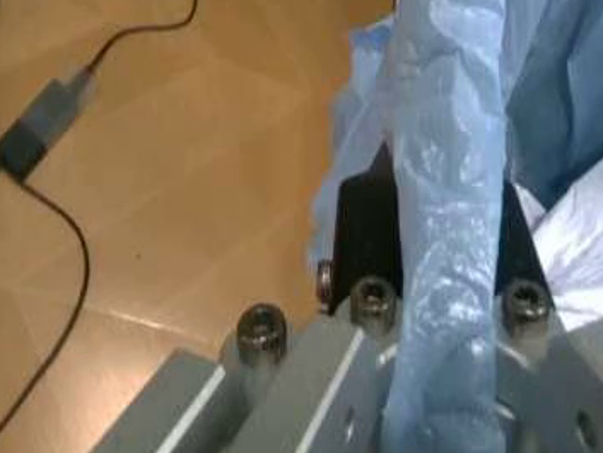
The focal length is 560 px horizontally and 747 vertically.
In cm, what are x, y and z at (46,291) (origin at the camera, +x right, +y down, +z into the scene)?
(-38.2, 7.2, 91.1)

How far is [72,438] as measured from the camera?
2.826 ft

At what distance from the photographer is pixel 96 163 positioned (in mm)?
983

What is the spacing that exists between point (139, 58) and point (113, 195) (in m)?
0.210

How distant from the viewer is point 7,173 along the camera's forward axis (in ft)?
3.115

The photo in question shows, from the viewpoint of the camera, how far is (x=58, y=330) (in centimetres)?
89.8

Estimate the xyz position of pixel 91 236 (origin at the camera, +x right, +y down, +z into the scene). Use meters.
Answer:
(-0.332, 0.010, 0.947)

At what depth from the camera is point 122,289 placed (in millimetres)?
933

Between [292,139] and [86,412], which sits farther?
[292,139]

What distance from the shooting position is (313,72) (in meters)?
1.120

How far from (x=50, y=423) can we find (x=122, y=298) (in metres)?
0.160

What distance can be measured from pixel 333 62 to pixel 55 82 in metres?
0.510

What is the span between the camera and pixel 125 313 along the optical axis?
0.923m

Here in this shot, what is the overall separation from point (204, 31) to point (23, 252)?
43.1 cm

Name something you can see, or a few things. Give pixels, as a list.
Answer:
- bag [598,236]

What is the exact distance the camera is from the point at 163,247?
964 millimetres
